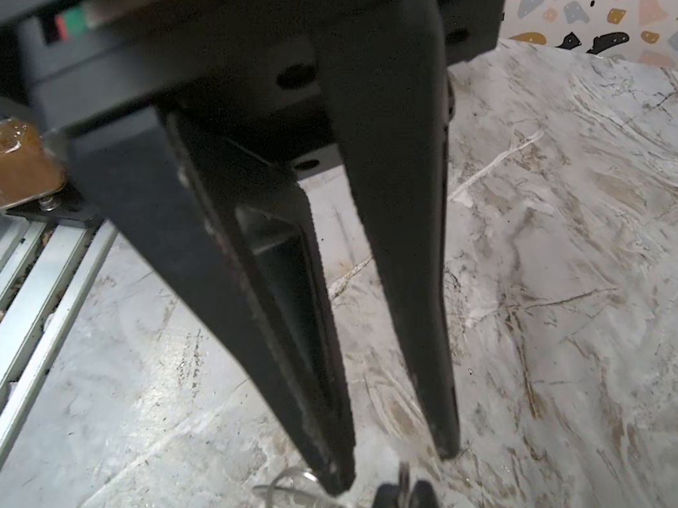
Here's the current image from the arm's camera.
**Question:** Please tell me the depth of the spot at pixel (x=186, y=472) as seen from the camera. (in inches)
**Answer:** Roughly 11.3 in

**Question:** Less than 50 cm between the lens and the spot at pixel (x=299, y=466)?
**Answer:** Yes

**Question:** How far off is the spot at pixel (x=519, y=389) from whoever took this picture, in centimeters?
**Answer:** Roughly 30.8 cm

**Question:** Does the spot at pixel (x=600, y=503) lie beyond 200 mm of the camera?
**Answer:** Yes

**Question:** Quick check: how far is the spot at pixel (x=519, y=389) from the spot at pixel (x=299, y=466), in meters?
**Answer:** Roughly 0.162 m

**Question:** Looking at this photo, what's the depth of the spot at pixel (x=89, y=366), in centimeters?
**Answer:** Roughly 32.0 cm

